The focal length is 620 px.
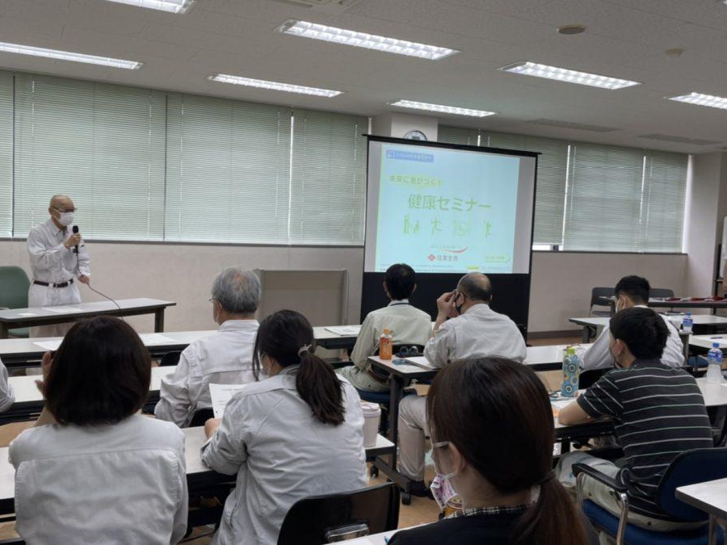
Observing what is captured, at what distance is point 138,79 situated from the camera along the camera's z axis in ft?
20.1

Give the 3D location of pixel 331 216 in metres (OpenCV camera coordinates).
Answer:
(-0.40, -0.69, 7.65)

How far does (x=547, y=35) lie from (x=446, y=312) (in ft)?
7.00

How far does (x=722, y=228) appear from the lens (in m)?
9.97

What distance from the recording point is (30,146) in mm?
6050

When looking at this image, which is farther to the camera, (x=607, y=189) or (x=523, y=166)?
(x=607, y=189)

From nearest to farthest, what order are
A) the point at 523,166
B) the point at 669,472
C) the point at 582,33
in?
the point at 669,472
the point at 582,33
the point at 523,166

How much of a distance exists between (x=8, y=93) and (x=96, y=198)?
1.25 metres

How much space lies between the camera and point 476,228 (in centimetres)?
770

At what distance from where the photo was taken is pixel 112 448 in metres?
1.46

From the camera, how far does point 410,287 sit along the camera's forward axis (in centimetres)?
414

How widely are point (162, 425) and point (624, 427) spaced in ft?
5.65

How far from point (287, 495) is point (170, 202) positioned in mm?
5492

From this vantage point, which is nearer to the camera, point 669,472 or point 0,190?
point 669,472

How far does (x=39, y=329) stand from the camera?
4.99m

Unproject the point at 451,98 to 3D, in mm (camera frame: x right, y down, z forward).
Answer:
(940, -1857, 6609)

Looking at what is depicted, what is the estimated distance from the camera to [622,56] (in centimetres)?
485

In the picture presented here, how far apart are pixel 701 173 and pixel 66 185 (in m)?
9.48

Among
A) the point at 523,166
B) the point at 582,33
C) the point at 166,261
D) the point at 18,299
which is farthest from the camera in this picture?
the point at 523,166

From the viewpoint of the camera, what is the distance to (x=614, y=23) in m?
4.12

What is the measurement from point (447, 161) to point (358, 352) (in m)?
4.02

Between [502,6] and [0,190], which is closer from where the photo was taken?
[502,6]

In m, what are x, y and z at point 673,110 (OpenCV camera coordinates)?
(3.38, -1.77, 6.82)
